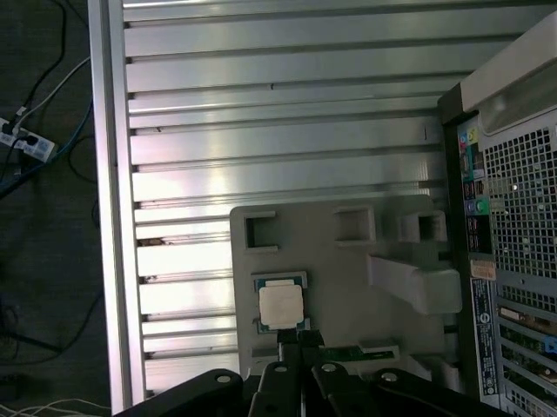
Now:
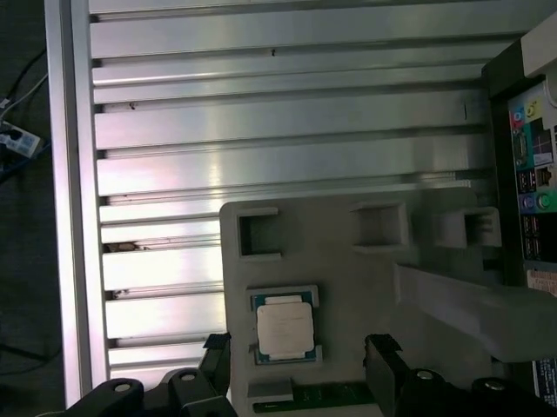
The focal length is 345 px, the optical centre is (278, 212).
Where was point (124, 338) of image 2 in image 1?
[153, 314]
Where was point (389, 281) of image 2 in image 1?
[363, 268]
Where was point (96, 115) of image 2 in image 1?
[131, 138]
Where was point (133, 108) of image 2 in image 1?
[160, 131]
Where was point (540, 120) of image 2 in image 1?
[476, 144]
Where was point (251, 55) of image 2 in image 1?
[253, 89]
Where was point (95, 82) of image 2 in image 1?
[130, 111]
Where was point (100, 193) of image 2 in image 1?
[135, 199]
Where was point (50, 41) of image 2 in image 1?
[95, 78]
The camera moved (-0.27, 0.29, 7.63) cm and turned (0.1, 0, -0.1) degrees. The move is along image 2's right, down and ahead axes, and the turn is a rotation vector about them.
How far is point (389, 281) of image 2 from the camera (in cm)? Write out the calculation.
In image 1: (363, 268)
Lens distortion: small
Without the rotation = (363, 268) rotated by (-0.1, 0, 0.1) degrees = (363, 269)
Disparity in x = 363 - 389 = -26 px
Pixels from centre = 363 - 278 = 85 px
Depth = (focal length * move right - pixels from centre * move ahead) / disparity = (345 * (-0.27) - 85 * 7.63) / (-26) = (-93.15 - 648.55) / (-26) = -741.7 / (-26) = 28.5 cm
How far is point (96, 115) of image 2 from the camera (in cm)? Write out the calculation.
In image 1: (131, 138)
Lens distortion: small
Without the rotation = (131, 138) rotated by (-0.1, 0, 0.1) degrees = (131, 138)
Disparity in x = 131 - 96 = 35 px
Pixels from centre = 131 - 278 = -147 px
Depth = (focal length * move right - pixels from centre * move ahead) / disparity = (345 * (-0.27) - (-147) * 7.63) / 35 = (-93.15 - (-1121.61)) / 35 = 1028.46 / 35 = 29.4 cm
